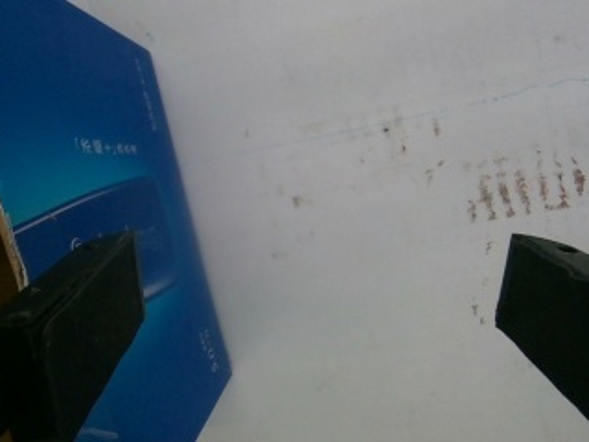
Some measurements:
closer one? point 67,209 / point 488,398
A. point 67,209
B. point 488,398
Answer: A. point 67,209
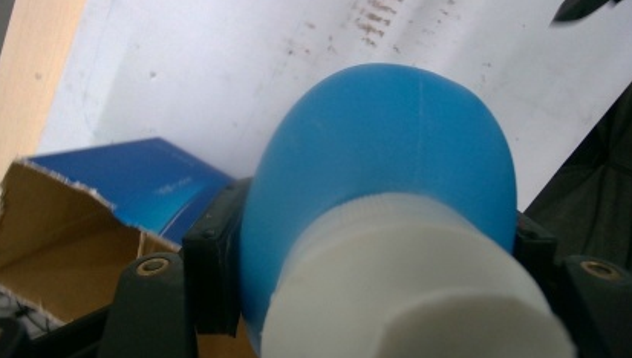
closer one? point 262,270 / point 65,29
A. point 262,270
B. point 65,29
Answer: A. point 262,270
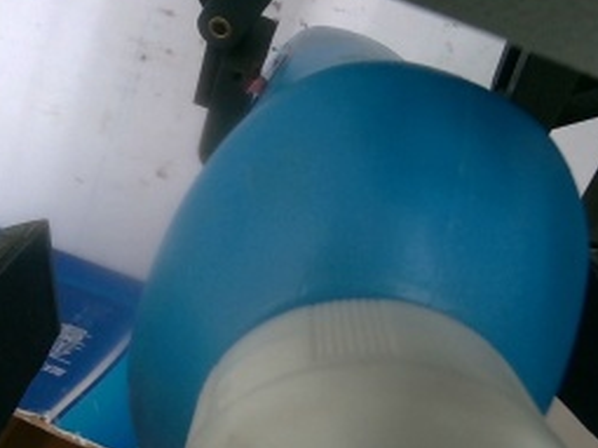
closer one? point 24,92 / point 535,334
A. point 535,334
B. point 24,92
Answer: A. point 535,334
